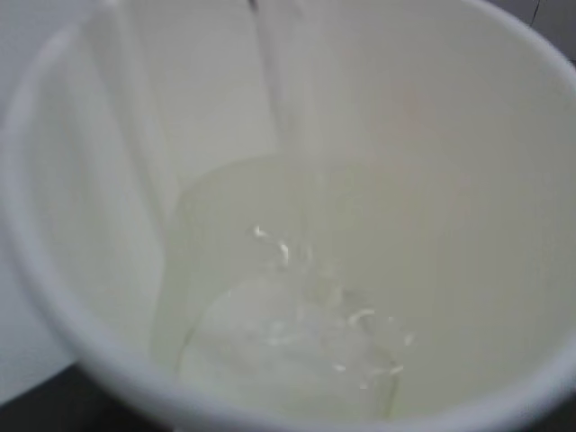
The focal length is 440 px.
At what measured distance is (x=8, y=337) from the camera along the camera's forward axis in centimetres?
28.4

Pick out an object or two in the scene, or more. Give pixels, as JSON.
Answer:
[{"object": "paper cup", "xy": [54, 297]}, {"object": "water", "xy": [297, 342]}]

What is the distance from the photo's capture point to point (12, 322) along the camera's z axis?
292 millimetres

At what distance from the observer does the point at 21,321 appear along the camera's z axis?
0.960ft
